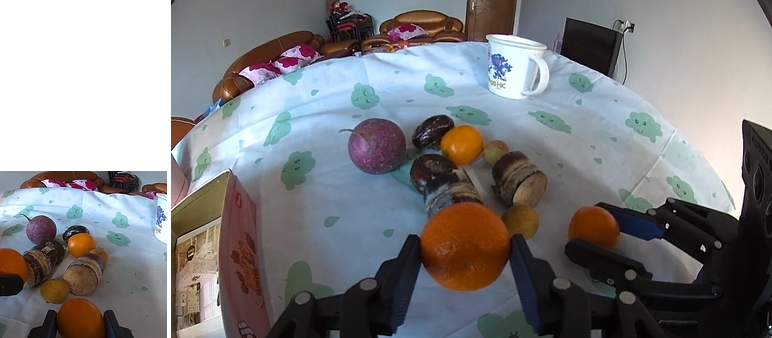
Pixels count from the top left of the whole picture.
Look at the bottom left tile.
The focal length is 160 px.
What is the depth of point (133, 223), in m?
0.368
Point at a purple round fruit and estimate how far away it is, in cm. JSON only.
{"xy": [41, 229], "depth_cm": 23.3}
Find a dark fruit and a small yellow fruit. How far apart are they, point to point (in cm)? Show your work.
Dark fruit: at (76, 231), depth ≈ 23.7 cm
Small yellow fruit: at (54, 291), depth ≈ 15.0 cm
Difference across the image ≈ 8.3 cm
Depth difference = 23.7 - 15.0 = 8.7 cm
Straight-line distance = √(difference across the image² + depth difference²) = √(8.3² + 8.7²) = 12.0 cm
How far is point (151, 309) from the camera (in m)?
0.156
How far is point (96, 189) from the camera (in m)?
2.901
